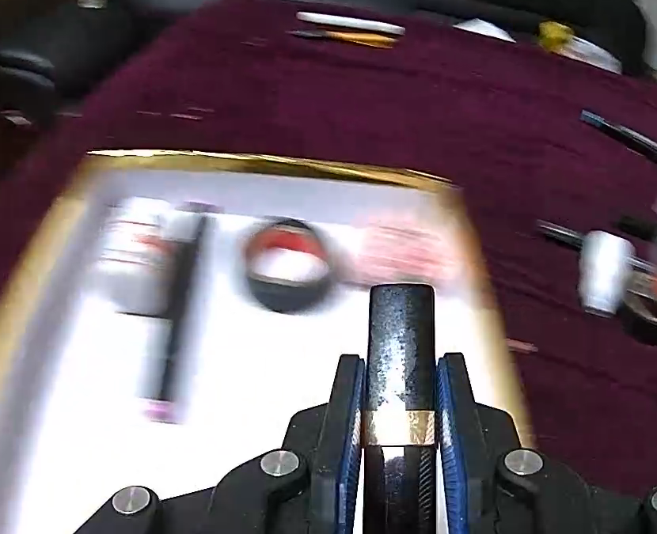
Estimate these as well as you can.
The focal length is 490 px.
What's the camera's distance to the spot at (536, 43) in inches?
50.1 inches
What distance separates the spot at (536, 43) from the spot at (253, 69) in inches?
46.0 inches
is the spot at (259, 79) further away than 43 inches from cam
No
Distance of the spot at (253, 69) from camera < 30 inches?
Yes
Find the distance between the spot at (490, 483) and the camera. I need it in inches.
2.9 inches
